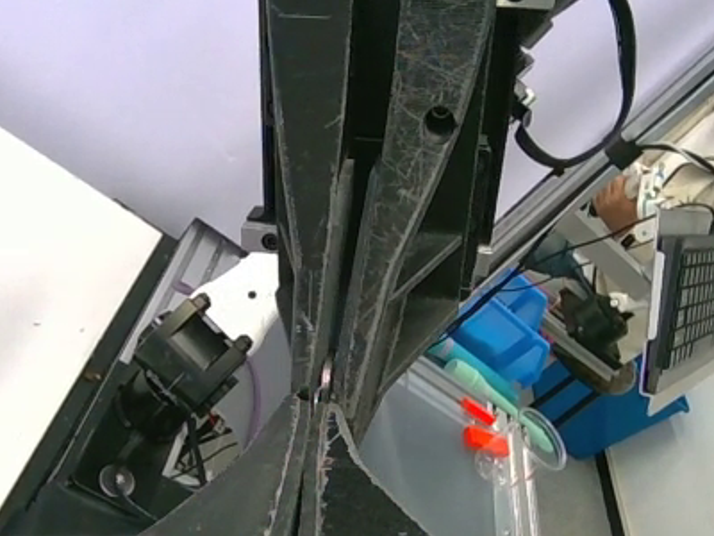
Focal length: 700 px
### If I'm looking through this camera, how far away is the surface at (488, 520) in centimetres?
The camera is 86.5 centimetres from the surface at (488, 520).

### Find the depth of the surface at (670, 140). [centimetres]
Roughly 71.7 centimetres from the viewpoint.

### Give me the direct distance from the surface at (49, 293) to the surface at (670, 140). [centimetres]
Roughly 62.5 centimetres in a straight line.

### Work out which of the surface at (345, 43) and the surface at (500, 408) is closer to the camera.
That would be the surface at (345, 43).

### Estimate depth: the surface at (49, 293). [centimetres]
65.7 centimetres or so.

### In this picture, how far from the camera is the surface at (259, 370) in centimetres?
Roughly 77.7 centimetres from the viewpoint.

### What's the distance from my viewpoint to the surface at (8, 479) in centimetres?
51.6 centimetres, roughly.

